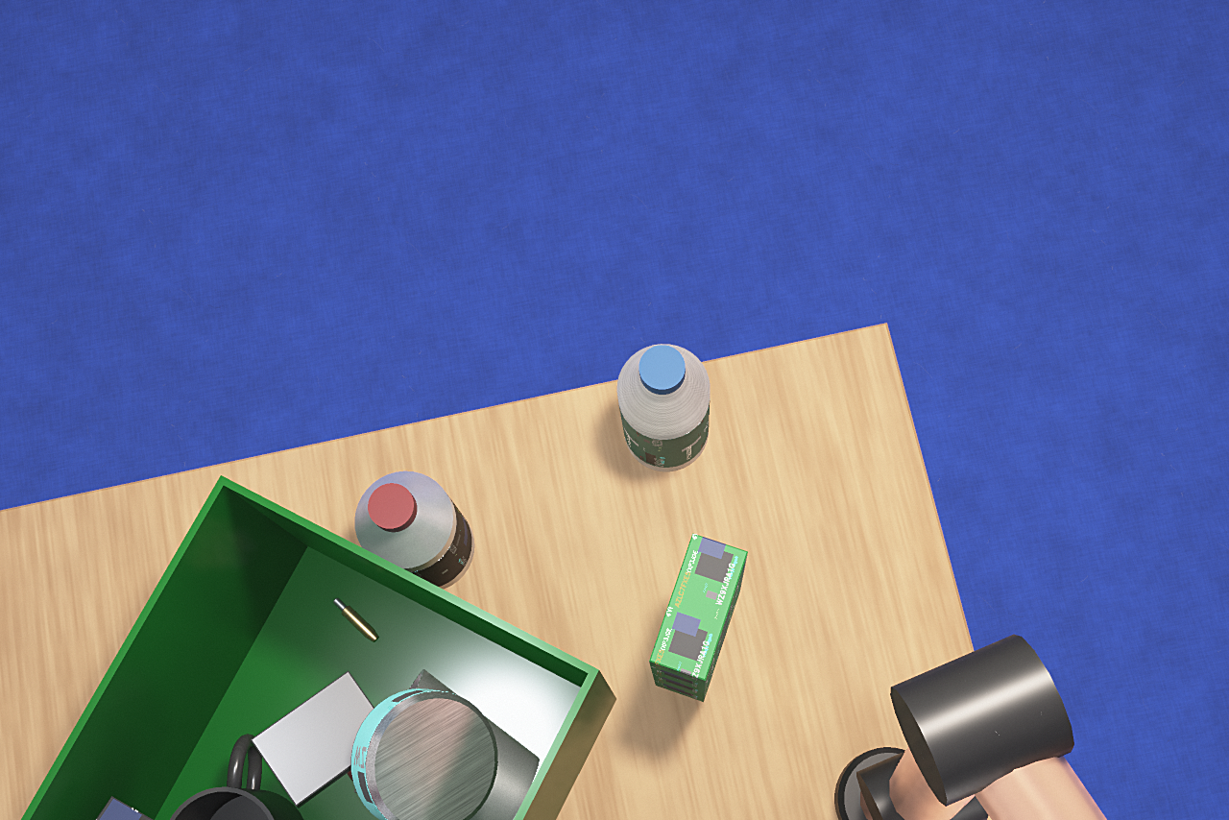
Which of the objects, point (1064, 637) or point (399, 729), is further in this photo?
point (1064, 637)

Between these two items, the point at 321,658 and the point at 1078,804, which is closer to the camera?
the point at 1078,804

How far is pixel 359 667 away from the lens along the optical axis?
3.741 ft

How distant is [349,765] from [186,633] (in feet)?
0.479

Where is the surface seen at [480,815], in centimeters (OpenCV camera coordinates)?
(-8.6, 26.0, 100.5)

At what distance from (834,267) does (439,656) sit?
3.529 feet

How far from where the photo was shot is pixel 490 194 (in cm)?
211.1

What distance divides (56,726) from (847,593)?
58.4cm

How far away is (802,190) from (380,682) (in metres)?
1.151

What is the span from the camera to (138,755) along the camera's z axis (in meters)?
1.030

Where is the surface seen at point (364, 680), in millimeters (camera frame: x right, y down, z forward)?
(-181, 196, 1138)

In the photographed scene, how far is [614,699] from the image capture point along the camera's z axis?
110.8 centimetres

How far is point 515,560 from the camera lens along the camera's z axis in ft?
3.799

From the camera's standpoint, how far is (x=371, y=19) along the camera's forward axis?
2187 mm

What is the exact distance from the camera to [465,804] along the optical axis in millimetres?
945

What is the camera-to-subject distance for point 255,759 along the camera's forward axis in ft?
3.604

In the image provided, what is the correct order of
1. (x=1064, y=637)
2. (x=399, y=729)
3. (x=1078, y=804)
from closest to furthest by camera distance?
(x=1078, y=804), (x=399, y=729), (x=1064, y=637)
